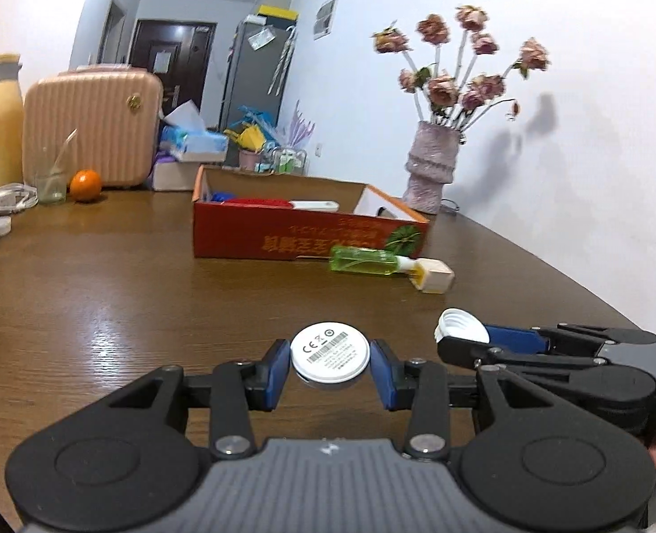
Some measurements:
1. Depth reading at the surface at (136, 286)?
0.298 m
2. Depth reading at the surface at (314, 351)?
0.137 m
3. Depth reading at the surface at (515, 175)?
0.782 m
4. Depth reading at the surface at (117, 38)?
2.621 m
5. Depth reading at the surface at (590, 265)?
0.589 m
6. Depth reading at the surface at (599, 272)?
0.567 m
